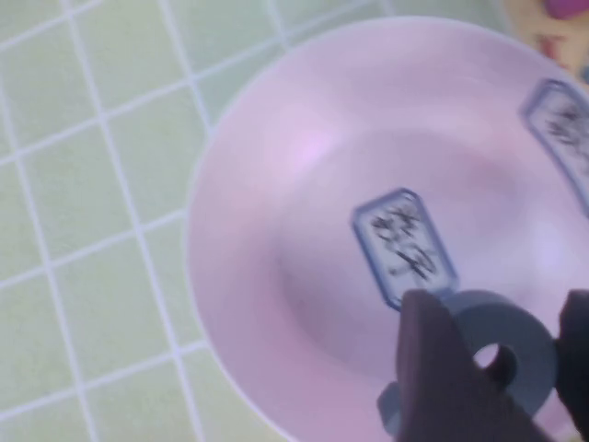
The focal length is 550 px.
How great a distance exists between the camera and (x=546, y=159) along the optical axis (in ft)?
0.56

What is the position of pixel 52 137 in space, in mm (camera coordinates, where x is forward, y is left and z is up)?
(239, 100, 38)

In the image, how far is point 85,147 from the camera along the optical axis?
0.23 metres

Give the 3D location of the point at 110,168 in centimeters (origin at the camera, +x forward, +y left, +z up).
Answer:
(23.1, 7.3, 2.5)

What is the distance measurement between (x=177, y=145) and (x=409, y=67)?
0.10m

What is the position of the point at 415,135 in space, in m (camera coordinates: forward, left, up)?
(0.199, -0.046, 0.033)

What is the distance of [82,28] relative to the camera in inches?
9.61

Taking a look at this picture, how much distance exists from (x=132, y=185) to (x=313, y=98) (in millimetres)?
87

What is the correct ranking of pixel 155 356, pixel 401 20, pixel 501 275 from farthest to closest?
pixel 155 356 > pixel 501 275 > pixel 401 20

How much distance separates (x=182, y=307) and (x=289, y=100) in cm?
8.9

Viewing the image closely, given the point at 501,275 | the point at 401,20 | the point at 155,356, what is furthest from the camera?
the point at 155,356

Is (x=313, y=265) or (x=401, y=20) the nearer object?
(x=401, y=20)

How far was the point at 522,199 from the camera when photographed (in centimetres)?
18.4

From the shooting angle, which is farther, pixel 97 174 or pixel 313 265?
pixel 97 174

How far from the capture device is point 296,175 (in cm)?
20.3

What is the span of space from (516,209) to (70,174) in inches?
6.86

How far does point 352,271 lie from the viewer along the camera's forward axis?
198 millimetres

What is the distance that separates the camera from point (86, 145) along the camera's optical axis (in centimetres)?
23.5

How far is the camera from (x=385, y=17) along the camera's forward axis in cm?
21.6

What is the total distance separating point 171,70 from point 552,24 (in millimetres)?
146

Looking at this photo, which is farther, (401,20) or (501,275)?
(501,275)

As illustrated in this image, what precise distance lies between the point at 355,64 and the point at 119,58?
0.11 m

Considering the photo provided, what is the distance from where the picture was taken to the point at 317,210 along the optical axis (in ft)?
0.67
